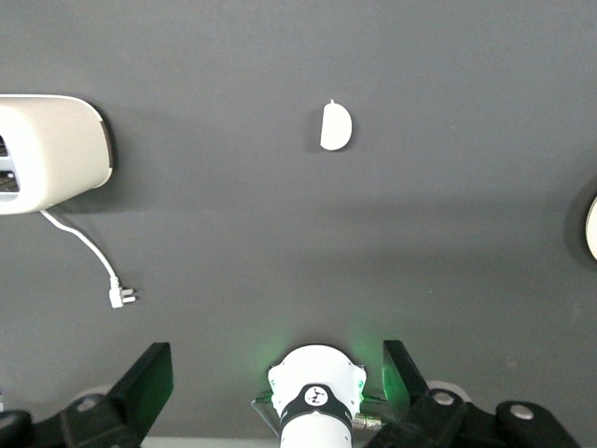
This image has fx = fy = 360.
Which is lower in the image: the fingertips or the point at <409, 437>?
the point at <409, 437>
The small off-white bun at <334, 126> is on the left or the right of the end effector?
right
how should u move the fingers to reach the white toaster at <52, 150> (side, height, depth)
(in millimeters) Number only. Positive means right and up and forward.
[-287, 131, 275]
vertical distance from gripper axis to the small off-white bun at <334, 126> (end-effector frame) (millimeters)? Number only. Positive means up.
174
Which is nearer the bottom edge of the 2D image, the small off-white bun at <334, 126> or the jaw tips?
the jaw tips
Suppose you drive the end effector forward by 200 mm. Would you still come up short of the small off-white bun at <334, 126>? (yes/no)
yes
